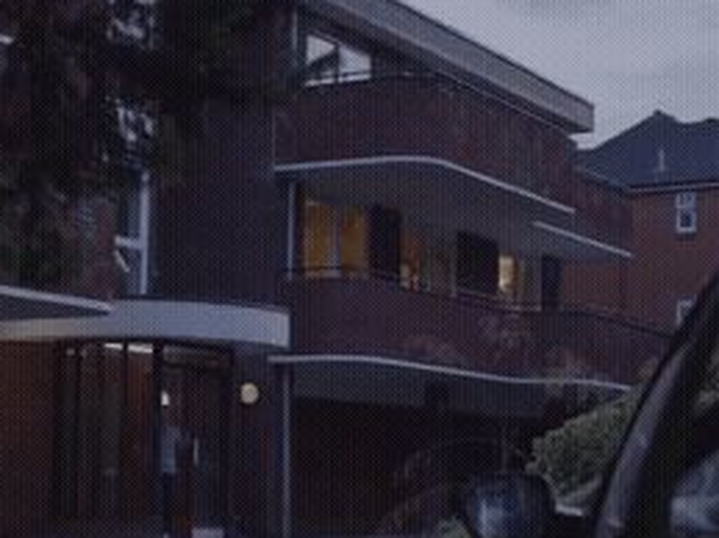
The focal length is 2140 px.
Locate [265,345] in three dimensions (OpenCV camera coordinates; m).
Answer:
(-1.20, 0.97, 27.01)

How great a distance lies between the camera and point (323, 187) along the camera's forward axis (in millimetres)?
30460

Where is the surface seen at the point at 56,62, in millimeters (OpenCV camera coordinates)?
(-1104, -756, 7763)

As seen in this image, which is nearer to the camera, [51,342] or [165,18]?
[165,18]

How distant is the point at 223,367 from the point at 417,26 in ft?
24.0

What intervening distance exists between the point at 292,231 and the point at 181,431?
384 centimetres

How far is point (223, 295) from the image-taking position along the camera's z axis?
28847mm

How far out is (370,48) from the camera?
32362 mm

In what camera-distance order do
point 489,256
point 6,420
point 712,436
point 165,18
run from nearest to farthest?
point 712,436 < point 165,18 < point 6,420 < point 489,256

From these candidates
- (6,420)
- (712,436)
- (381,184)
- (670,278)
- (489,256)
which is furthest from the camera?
(670,278)

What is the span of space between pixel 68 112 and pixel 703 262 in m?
45.4

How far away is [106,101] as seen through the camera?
771 centimetres

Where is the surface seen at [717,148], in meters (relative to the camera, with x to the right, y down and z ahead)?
(9.34, -3.15, 56.44)

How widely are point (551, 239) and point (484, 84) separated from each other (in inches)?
113

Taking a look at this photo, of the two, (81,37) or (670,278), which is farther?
(670,278)

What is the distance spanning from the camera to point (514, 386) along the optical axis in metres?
35.8

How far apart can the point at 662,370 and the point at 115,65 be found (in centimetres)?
472

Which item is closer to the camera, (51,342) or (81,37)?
(81,37)

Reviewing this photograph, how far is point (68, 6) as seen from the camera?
26.5ft

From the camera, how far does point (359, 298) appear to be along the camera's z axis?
28.8 m

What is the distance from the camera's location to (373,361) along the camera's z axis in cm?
2877

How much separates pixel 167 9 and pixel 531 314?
25.8 m

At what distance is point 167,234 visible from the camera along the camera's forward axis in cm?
2899
